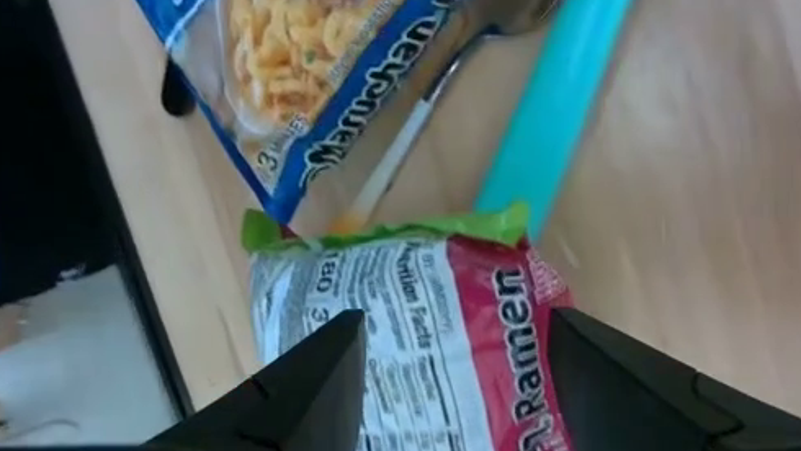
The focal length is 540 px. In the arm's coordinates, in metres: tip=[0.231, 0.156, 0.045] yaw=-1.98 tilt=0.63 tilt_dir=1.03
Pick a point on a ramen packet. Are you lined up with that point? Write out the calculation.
Ramen packet: at (295, 31)
Spot straight below the gripper: (489, 322)
Gap right in the image ≈ -0.051 m
Gap up in the image ≈ 0.062 m
Image right, in the arm's axes = (cos(yaw), sin(yaw)) = (cos(-1.98), sin(-1.98)) = (-0.398, -0.917)
Image up, in the arm's axes = (-sin(yaw), cos(yaw)) = (0.917, -0.398)
Move = gap right × image right + gap up × image up = -0.051 × (-0.398, -0.917) + 0.062 × (0.917, -0.398) = (0.077, 0.022) m
New position = tip + move = (0.231, 0.156) + (0.077, 0.022) = (0.308, 0.178) m
Distance to move = √(0.077² + 0.022²) = 0.080 m
Lined up (within 0.02 m)? 0.080 ≥ 0.02, so no
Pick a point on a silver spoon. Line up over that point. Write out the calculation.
Silver spoon: at (509, 5)
Spot straight below the gripper: (489, 322)
Gap right in the image ≈ -0.020 m (measured parallel to the ground, though from here the point appears right of the landing spot)
Gap up in the image ≈ 0.071 m
Image right, in the arm's axes = (cos(yaw), sin(yaw)) = (cos(-1.98), sin(-1.98)) = (-0.398, -0.917)
Image up, in the arm's axes = (-sin(yaw), cos(yaw)) = (0.917, -0.398)
Move = gap right × image right + gap up × image up = -0.020 × (-0.398, -0.917) + 0.071 × (0.917, -0.398) = (0.073, -0.010) m
New position = tip + move = (0.231, 0.156) + (0.073, -0.010) = (0.304, 0.146) m
Distance to move = √(0.073² + (-0.010)²) = 0.074 m
Lined up to begin with (within 0.02 m)? 0.074 ≥ 0.02, so no
